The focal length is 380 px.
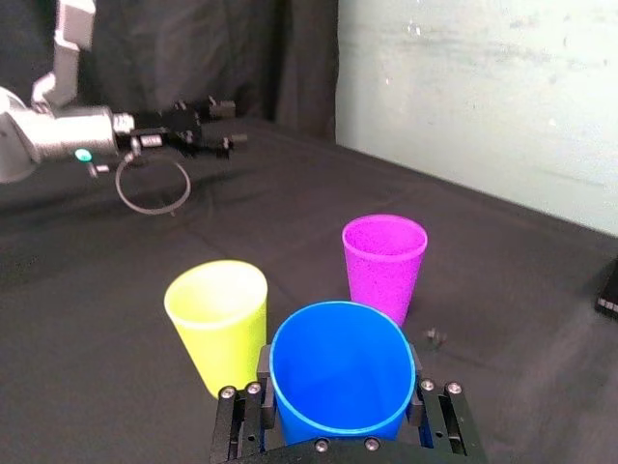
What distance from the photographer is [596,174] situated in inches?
24.99

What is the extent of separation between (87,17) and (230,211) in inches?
10.13

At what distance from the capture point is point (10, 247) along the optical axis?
0.460 meters

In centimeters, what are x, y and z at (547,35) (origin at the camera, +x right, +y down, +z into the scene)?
(38.9, -33.6, 62.4)

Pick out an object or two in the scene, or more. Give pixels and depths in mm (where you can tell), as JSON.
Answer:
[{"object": "blue cup", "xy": [338, 371], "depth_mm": 187}, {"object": "purple cup", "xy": [385, 262], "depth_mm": 257}, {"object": "yellow-green cup", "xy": [217, 320]}]

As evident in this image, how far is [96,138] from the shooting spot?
41.3cm

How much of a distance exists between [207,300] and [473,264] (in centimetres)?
26.9

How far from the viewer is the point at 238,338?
226 mm

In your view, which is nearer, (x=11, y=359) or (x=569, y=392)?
(x=569, y=392)

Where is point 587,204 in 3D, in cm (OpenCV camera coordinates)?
(48.2, -5.9, 66.1)

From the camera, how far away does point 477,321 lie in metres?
0.320

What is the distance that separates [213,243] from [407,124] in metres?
0.654

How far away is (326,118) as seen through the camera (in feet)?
3.138

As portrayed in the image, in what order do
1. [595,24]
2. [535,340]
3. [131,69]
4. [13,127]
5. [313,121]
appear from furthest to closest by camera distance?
[313,121]
[131,69]
[595,24]
[13,127]
[535,340]

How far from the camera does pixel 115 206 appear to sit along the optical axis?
0.547m

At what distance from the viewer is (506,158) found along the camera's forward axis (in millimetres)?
751

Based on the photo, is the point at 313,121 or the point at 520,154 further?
the point at 313,121

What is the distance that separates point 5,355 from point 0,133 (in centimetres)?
22.1
